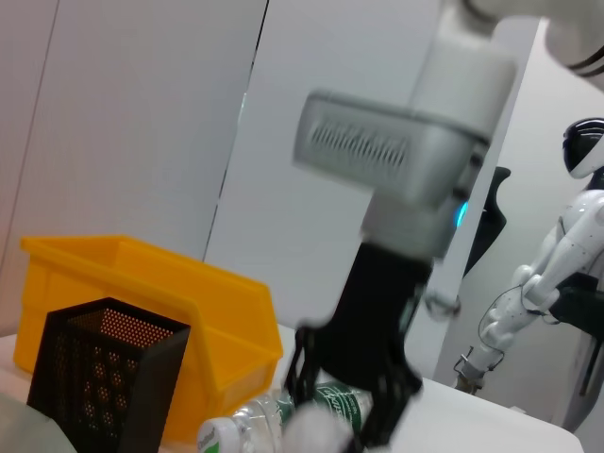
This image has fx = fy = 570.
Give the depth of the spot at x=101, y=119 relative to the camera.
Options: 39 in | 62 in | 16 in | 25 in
25 in
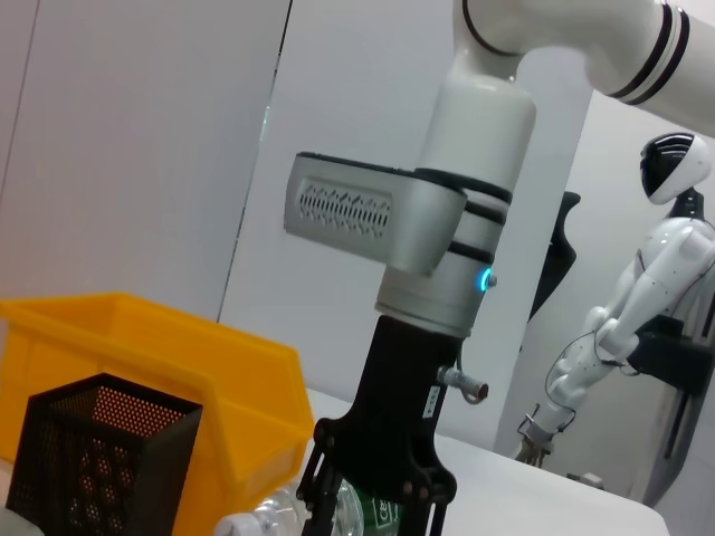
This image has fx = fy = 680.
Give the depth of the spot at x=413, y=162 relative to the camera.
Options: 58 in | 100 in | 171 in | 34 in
34 in
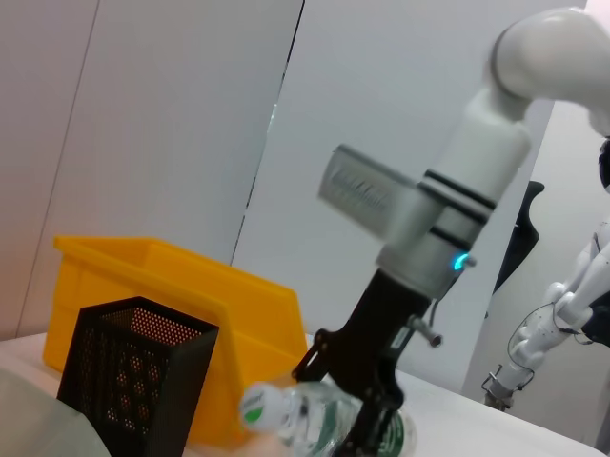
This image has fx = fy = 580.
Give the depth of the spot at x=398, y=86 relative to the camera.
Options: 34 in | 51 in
34 in
